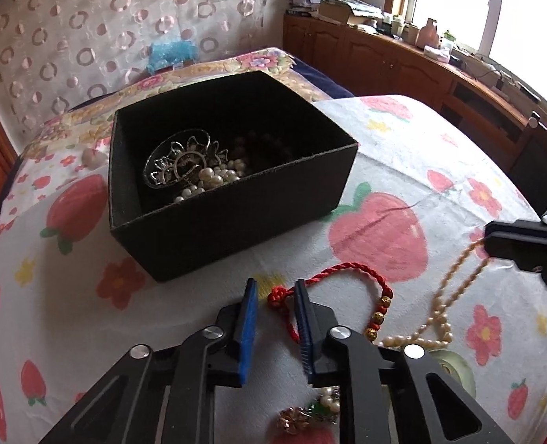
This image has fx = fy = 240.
[INFO] the surface at (369, 178) compared to the surface at (357, 259), nearer: the surface at (357, 259)
[INFO] depth reading for the surface at (217, 274): 5.3 inches
[INFO] closer to camera (the surface at (404, 205) vs the surface at (174, 286)): the surface at (174, 286)
[INFO] depth of the surface at (280, 25): 62.6 inches
